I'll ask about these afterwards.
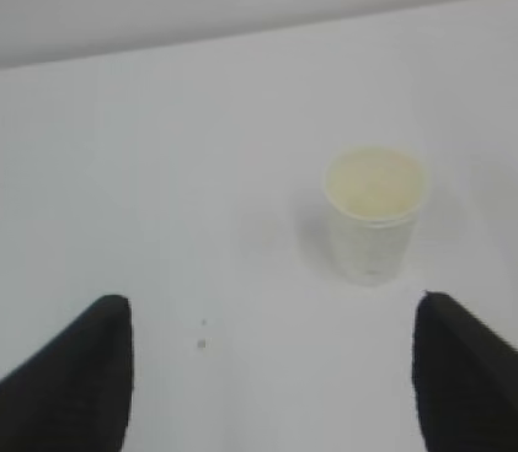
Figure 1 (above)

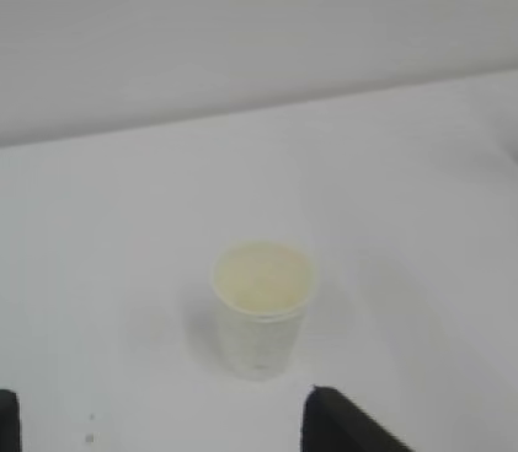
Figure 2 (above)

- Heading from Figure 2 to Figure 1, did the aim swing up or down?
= down
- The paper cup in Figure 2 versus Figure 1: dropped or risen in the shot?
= dropped
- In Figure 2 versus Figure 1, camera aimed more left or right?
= right
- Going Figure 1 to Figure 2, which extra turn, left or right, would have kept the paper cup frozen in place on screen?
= left
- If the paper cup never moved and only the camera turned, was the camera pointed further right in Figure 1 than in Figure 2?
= no
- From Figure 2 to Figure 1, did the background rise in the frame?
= yes
